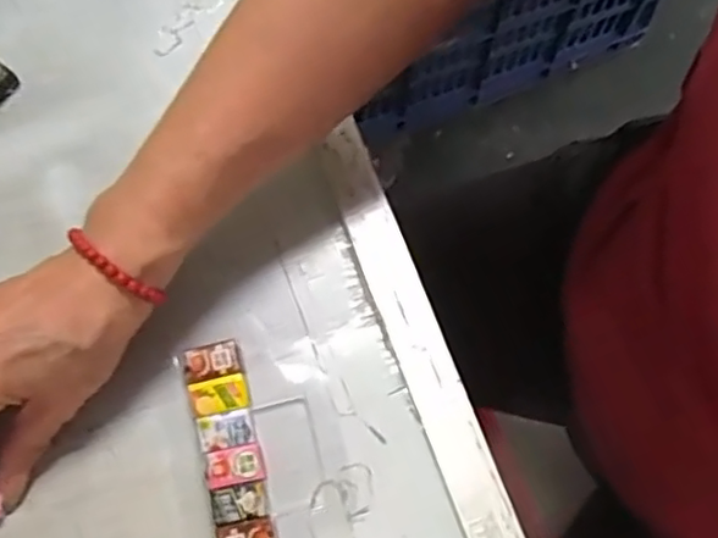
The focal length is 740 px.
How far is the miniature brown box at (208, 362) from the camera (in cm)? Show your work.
Opposite edges: (181, 369), (241, 353)
True size ≈ 2.9 cm
Size in the image = sqrt((241 - 181)^2 + (369 - 353)^2) = 62 px
Depth = focal length * true size / size in the image = 740 * 2.9 / 62 = 34.6 cm
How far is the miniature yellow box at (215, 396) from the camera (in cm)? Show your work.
Opposite edges: (190, 402), (249, 389)
True size ≈ 2.8 cm
Size in the image = sqrt((249 - 190)^2 + (402 - 389)^2) = 60 px
Depth = focal length * true size / size in the image = 740 * 2.8 / 60 = 34.5 cm
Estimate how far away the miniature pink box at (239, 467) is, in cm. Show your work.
Opposite edges: (204, 473), (263, 461)
True size ≈ 2.7 cm
Size in the image = sqrt((263 - 204)^2 + (473 - 461)^2) = 60 px
Depth = focal length * true size / size in the image = 740 * 2.7 / 60 = 33.3 cm
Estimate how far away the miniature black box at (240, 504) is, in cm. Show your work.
Opposite edges: (211, 509), (269, 498)
True size ≈ 2.7 cm
Size in the image = sqrt((269 - 211)^2 + (509 - 498)^2) = 59 px
Depth = focal length * true size / size in the image = 740 * 2.7 / 59 = 33.9 cm
